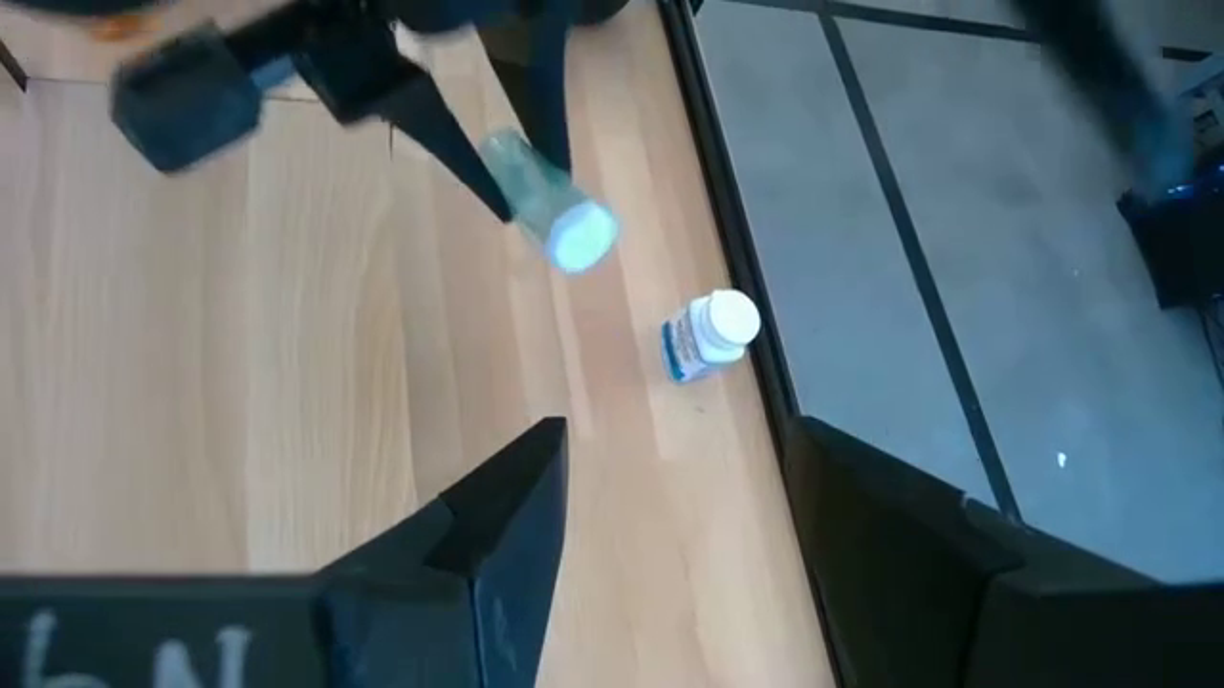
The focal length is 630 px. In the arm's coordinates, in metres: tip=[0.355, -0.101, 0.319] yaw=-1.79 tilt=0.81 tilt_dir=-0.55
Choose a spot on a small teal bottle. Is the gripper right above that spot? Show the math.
Small teal bottle: at (570, 226)
Going straight down, the gripper lands at: (466, 553)
Error right in the picture ≈ 0.000 m
Error up in the picture ≈ 0.094 m
Picture right, in the arm's axes = (cos(yaw), sin(yaw)) = (cos(-1.79), sin(-1.79)) = (-0.217, -0.976)
Picture up, in the arm's axes = (-sin(yaw), cos(yaw)) = (0.976, -0.217)
Move = error right · picture right + error up · picture up = 0.000 · (-0.217, -0.976) + 0.094 · (0.976, -0.217) = (0.092, -0.020) m
New position = tip + move = (0.355, -0.101) + (0.092, -0.020) = (0.447, -0.121) m
Distance to move = √(0.092² + (-0.020)²) = 0.094 m
Lined up (within 0.02 m)? 0.094 ≥ 0.02, so no
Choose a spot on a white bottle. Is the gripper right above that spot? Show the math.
White bottle: at (712, 331)
Going straight down, the gripper lands at: (466, 553)
Error right in the picture ≈ 0.146 m
Error up in the picture ≈ 0.144 m
Picture right, in the arm's axes = (cos(yaw), sin(yaw)) = (cos(-1.79), sin(-1.79)) = (-0.217, -0.976)
Picture up, in the arm's axes = (-sin(yaw), cos(yaw)) = (0.976, -0.217)
Move = error right · picture right + error up · picture up = 0.146 · (-0.217, -0.976) + 0.144 · (0.976, -0.217) = (0.109, -0.174) m
New position = tip + move = (0.355, -0.101) + (0.109, -0.174) = (0.464, -0.275) m
Distance to move = √(0.109² + (-0.174)²) = 0.205 m
Lined up (within 0.02 m)? 0.205 ≥ 0.02, so no
